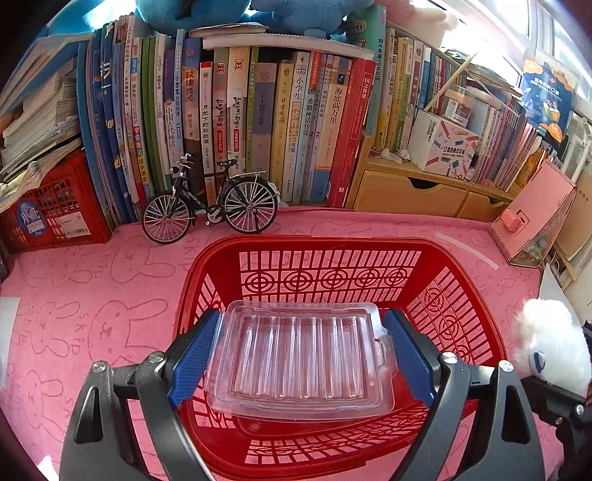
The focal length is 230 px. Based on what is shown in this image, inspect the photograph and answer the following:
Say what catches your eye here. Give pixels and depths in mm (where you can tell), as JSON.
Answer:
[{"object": "red slotted plastic basket", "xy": [437, 255], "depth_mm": 183}, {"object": "small black model bicycle", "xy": [214, 216], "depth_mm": 258}, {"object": "clear ribbed plastic blister tray", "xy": [302, 361]}]

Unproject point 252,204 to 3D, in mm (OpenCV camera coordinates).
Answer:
(-57, -52, 261)

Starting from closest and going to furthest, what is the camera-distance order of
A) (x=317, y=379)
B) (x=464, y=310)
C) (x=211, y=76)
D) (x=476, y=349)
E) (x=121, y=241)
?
1. (x=317, y=379)
2. (x=476, y=349)
3. (x=464, y=310)
4. (x=211, y=76)
5. (x=121, y=241)

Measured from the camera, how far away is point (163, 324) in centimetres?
18.0

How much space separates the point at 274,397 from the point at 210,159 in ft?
0.90

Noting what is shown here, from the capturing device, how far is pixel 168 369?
0.06m

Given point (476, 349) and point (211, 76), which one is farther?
point (211, 76)

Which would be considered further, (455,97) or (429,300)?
(455,97)

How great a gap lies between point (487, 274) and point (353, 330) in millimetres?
347

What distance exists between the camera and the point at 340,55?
198mm

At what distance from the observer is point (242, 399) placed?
8.4 centimetres

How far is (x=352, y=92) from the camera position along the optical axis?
224 millimetres

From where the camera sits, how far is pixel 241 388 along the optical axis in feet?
0.29

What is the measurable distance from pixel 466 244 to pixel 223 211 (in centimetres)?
40.5

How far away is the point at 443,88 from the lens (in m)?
0.25

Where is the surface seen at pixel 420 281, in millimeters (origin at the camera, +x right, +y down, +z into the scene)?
(120, 33, 204)

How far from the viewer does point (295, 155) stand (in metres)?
0.30

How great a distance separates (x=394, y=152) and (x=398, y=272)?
0.24 metres
